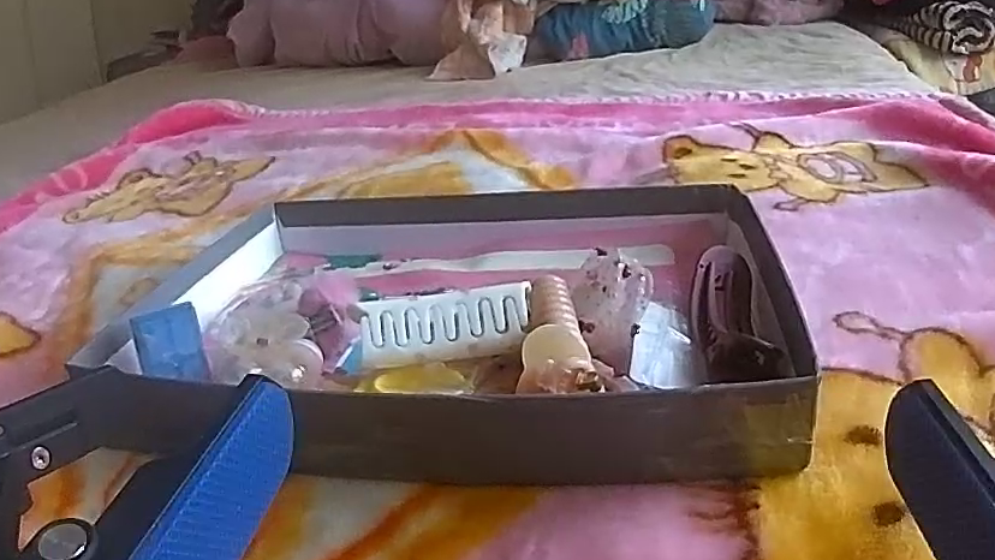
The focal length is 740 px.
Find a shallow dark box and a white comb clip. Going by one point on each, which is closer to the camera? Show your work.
Shallow dark box: at (704, 432), depth ≈ 23.2 cm
White comb clip: at (464, 323), depth ≈ 28.3 cm
Comparison: 23.2 < 28.3
Answer: shallow dark box
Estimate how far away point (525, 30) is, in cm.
133.1
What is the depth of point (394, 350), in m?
0.273
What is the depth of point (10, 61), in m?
2.118
